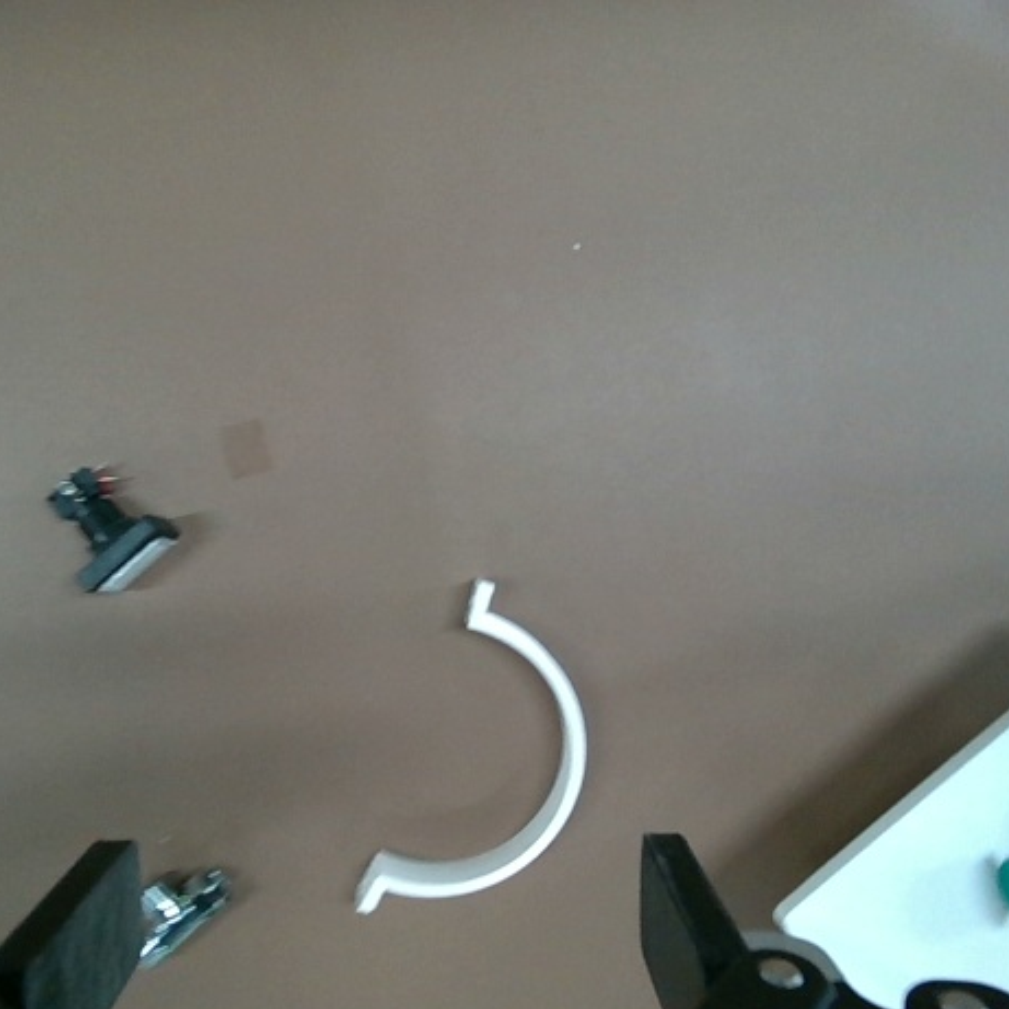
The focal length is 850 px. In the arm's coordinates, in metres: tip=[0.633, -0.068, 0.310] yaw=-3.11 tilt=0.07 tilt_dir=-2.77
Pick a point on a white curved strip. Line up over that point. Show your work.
White curved strip: at (395, 874)
Going straight down, the gripper lands at: (396, 609)
Error right in the picture: about -0.005 m
Error up in the picture: about -0.147 m
Picture right, in the arm's axes = (cos(yaw), sin(yaw)) = (cos(-3.11), sin(-3.11)) = (-1.000, -0.032)
Picture up, in the arm's axes = (-sin(yaw), cos(yaw)) = (0.032, -1.000)
Move = error right * picture right + error up * picture up = -0.005 * (-1.000, -0.032) + (-0.147) * (0.032, -1.000) = (0.000, 0.147) m
Goal = tip + move = (0.633, -0.068) + (0.000, 0.147) = (0.633, 0.079) m
Length of the move = sqrt(0.000^2 + 0.147^2) = 0.147 m
Lined up before the move (within 0.02 m)? 0.147 >= 0.02, so no
